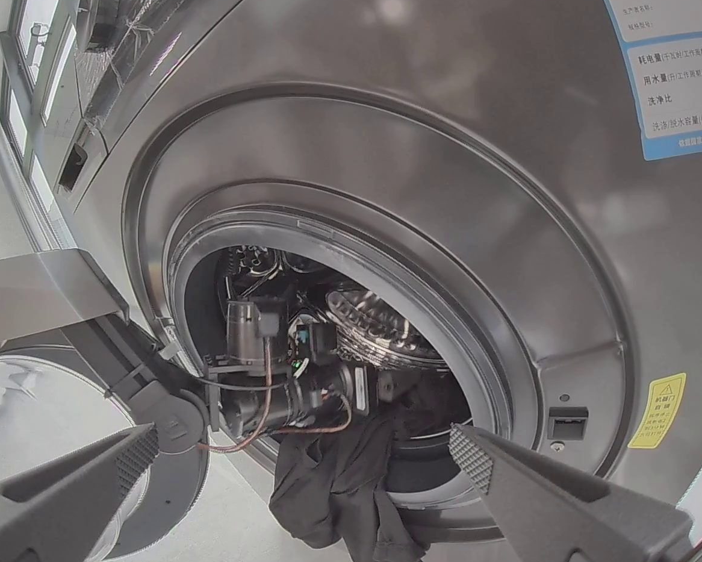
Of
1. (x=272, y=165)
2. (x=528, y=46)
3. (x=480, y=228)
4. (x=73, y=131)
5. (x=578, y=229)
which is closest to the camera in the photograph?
(x=528, y=46)

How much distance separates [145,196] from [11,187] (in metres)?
3.625

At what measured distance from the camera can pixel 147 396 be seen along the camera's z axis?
19.5cm

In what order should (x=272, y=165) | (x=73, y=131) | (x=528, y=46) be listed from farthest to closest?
(x=73, y=131) → (x=272, y=165) → (x=528, y=46)

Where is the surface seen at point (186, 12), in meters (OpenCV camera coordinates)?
(-0.076, -0.135, 0.110)

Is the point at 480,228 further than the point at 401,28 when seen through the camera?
Yes

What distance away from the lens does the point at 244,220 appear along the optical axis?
18.1 centimetres

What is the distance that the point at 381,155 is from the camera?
0.128m

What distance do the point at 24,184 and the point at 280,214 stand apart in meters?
3.686

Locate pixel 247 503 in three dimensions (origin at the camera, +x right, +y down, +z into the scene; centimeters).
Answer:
(-22.8, 54.1, 63.3)

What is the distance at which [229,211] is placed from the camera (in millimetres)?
187

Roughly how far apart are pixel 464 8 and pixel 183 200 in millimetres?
206

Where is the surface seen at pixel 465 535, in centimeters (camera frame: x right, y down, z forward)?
(12.3, 25.2, 25.9)

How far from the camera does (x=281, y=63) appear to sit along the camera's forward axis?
0.115 metres

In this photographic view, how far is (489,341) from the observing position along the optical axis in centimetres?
15.6

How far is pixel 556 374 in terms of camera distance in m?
0.144

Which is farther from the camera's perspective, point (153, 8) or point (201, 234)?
point (201, 234)

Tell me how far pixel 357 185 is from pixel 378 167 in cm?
1.5

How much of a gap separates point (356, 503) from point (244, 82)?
1.241 ft

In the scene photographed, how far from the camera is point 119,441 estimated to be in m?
0.068

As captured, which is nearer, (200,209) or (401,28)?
(401,28)

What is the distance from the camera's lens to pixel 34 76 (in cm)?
122.9

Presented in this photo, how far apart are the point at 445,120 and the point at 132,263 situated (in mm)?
321
